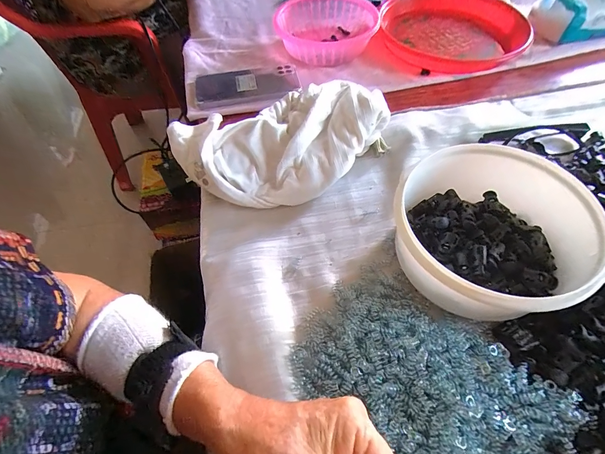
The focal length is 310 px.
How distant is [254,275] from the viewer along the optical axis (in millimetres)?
320

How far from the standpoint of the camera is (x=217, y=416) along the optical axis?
190mm

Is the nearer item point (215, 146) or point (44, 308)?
point (44, 308)

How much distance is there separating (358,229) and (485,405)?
0.194m

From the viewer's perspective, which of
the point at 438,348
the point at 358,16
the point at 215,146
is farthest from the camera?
the point at 358,16

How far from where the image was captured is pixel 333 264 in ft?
1.101

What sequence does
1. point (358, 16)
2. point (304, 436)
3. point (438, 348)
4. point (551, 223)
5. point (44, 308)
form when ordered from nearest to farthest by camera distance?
point (304, 436) < point (44, 308) < point (438, 348) < point (551, 223) < point (358, 16)

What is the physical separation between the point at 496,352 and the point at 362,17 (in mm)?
637

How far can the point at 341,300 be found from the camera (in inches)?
12.12

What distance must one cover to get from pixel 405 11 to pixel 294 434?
0.742 meters

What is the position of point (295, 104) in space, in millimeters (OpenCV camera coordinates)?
(-9, -163, 420)

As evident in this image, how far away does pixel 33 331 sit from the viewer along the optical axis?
0.722 ft

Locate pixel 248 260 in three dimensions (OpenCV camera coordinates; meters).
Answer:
(-0.057, 0.035, 0.330)

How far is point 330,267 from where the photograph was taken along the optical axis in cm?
33.4

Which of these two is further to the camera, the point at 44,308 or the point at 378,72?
the point at 378,72

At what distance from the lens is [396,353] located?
26.4cm

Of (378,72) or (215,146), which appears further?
(378,72)

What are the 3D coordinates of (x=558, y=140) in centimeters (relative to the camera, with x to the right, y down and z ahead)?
(33.5, -11.3, 41.1)

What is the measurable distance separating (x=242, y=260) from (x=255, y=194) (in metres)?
0.088

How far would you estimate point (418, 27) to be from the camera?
60.4 centimetres

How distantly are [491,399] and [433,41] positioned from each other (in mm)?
567

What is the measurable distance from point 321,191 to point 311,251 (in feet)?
0.253

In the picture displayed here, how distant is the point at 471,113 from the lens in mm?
439
